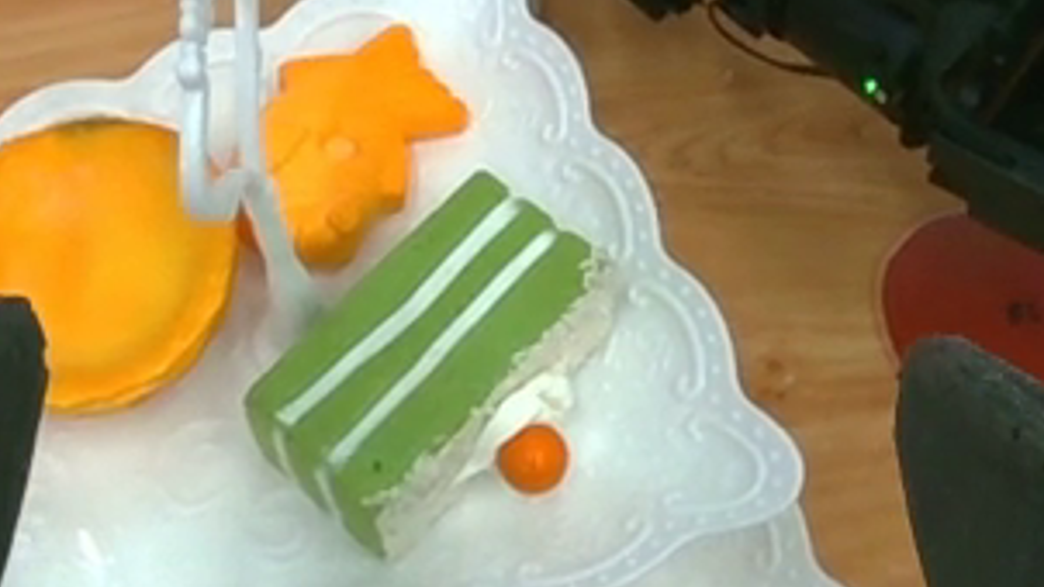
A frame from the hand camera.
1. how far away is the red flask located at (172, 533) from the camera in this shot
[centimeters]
I can't tell, because I don't see any red flask.
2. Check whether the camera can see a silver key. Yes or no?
no
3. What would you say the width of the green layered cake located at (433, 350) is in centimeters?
Just about 3.2 centimetres.
